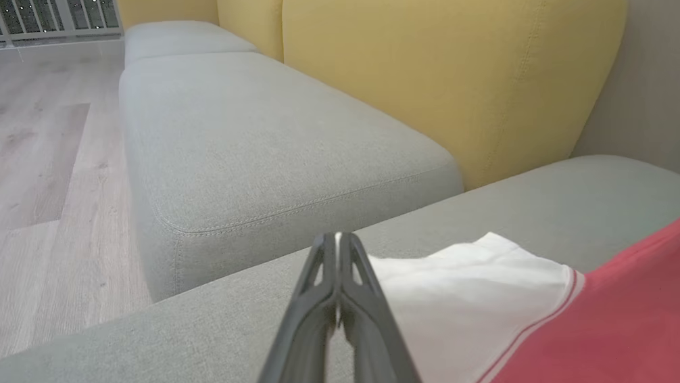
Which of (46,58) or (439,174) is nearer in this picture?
(439,174)

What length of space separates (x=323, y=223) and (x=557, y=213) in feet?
0.996

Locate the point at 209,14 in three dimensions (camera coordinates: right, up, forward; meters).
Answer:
(-0.910, 1.240, 2.360)

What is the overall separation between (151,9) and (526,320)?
9.128ft

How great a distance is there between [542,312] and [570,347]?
0.315 ft

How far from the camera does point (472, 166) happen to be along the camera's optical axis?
0.680 m

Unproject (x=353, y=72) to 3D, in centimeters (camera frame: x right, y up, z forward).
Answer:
(4.2, 34.6, 98.5)

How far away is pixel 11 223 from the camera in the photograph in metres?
0.930

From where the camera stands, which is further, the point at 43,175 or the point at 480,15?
the point at 43,175

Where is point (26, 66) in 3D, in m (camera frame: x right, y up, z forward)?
(-2.558, 1.026, 2.620)

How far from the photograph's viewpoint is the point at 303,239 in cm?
47.0

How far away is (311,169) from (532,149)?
0.463m

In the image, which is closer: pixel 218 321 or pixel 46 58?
pixel 218 321

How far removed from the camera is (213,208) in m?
0.440

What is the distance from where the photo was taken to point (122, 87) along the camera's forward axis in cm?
100.4

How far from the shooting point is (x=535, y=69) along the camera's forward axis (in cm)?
57.5

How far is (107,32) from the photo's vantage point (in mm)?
3067

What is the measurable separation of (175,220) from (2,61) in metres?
3.627

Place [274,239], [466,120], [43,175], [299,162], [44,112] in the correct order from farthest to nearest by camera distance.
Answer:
[44,112]
[43,175]
[466,120]
[299,162]
[274,239]

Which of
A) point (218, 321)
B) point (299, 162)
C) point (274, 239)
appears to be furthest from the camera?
point (299, 162)

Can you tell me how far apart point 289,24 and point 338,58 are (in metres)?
0.444

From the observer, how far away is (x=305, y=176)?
1.669ft

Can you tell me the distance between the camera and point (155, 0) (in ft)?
7.268
